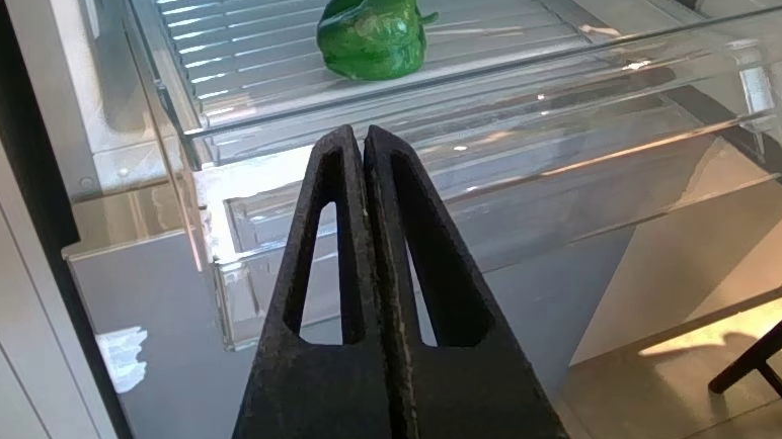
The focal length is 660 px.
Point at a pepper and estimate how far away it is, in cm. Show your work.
Pixel: (374, 27)
Opposite edges: (323, 58), (419, 10)
Apparent span = √((419 − 323)² + (58 − 10)²) = 107 px
Actual span ≈ 8.3 cm
Depth = focal length × actual span / apparent span = 660 × 8.3 / 107 = 51.2 cm
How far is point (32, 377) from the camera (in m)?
0.697
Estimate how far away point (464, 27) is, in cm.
63.7
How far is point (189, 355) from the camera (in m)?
0.615
